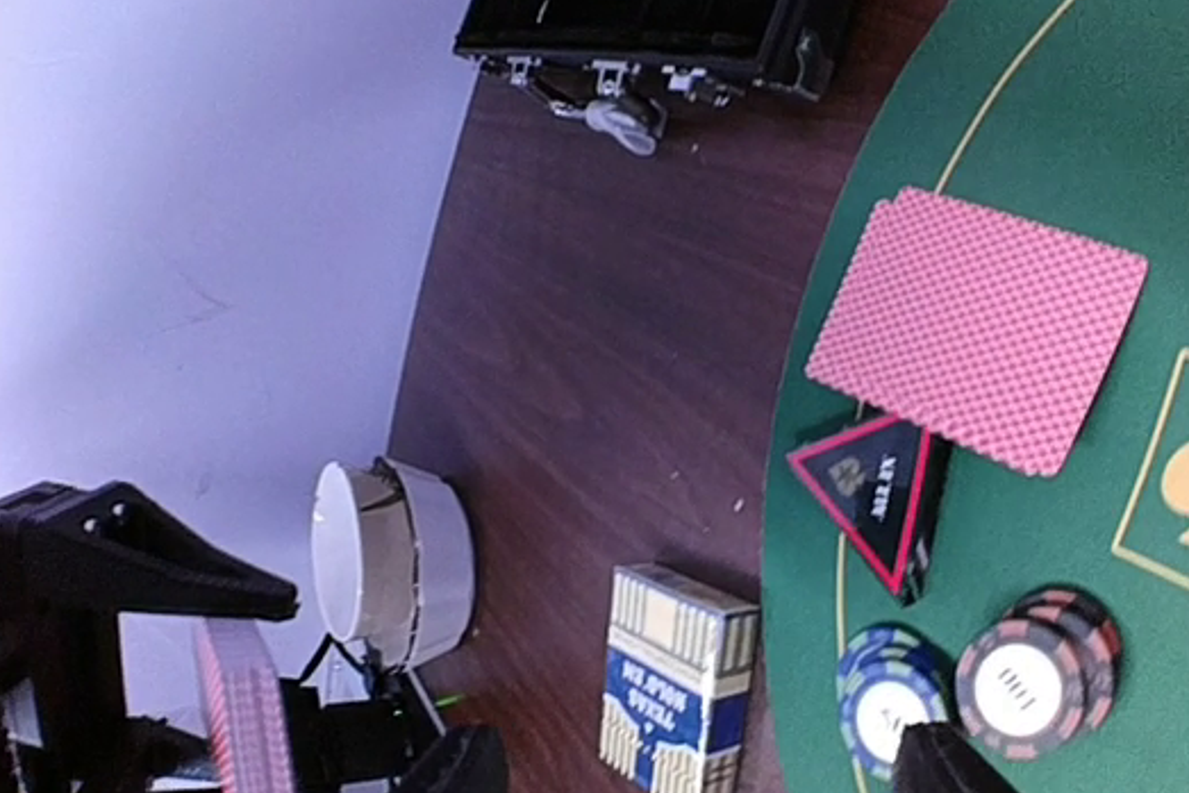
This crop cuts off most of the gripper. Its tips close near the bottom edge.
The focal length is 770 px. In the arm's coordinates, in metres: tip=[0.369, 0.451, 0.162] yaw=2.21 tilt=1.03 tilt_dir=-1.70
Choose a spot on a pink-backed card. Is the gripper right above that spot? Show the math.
Pink-backed card: at (976, 319)
Spot straight below the gripper: (1090, 632)
Offset right in the picture ~ -0.027 m
Offset up in the picture ~ 0.088 m
Picture right, in the arm's axes = (cos(yaw), sin(yaw)) = (cos(2.21), sin(2.21)) = (-0.597, 0.803)
Picture up, in the arm's axes = (-sin(yaw), cos(yaw)) = (-0.803, -0.597)
Move = offset right * picture right + offset up * picture up = -0.027 * (-0.597, 0.803) + 0.088 * (-0.803, -0.597) = (-0.055, -0.074) m
Target = tip + move = (0.369, 0.451) + (-0.055, -0.074) = (0.314, 0.377) m
Distance to move = sqrt((-0.055)**2 + (-0.074)**2) = 0.092 m
Lined up (within 0.02 m)? 0.092 >= 0.02, so no
